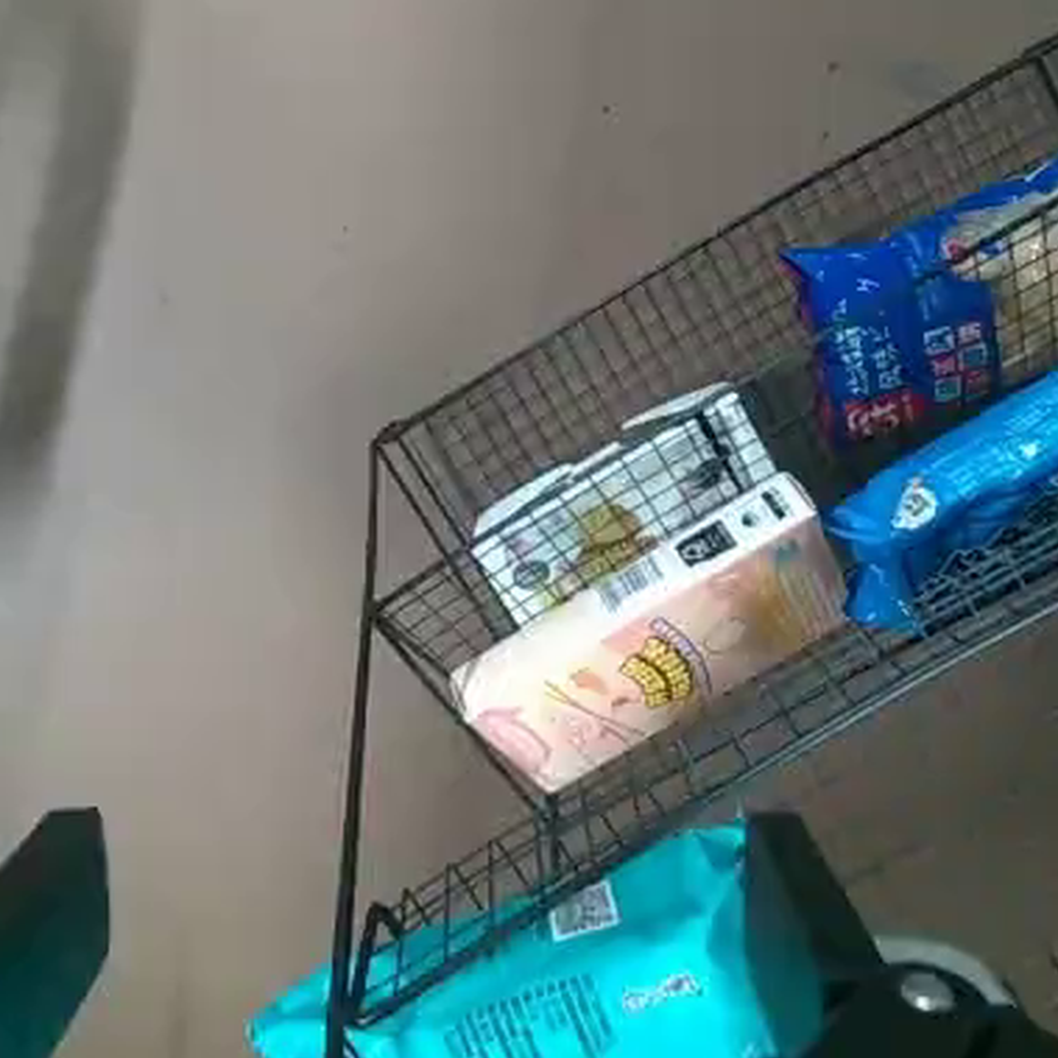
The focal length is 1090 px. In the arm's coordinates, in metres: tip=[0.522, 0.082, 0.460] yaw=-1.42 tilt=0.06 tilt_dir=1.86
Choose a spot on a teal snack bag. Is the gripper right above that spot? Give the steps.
Teal snack bag: at (621, 997)
Where the gripper would land: (527, 440)
Offset right in the picture: about 0.032 m
Offset up in the picture: about -0.074 m
Picture right, in the arm's axes = (cos(yaw), sin(yaw)) = (cos(-1.42), sin(-1.42)) = (0.150, -0.989)
Picture up, in the arm's axes = (-sin(yaw), cos(yaw)) = (0.989, 0.150)
Move = offset right * picture right + offset up * picture up = 0.032 * (0.150, -0.989) + (-0.074) * (0.989, 0.150) = (-0.068, -0.043) m
New position = tip + move = (0.522, 0.082) + (-0.068, -0.043) = (0.454, 0.039) m
Length of the move = sqrt((-0.068)^2 + (-0.043)^2) = 0.080 m
Lined up (within 0.02 m)? 0.080 >= 0.02, so no
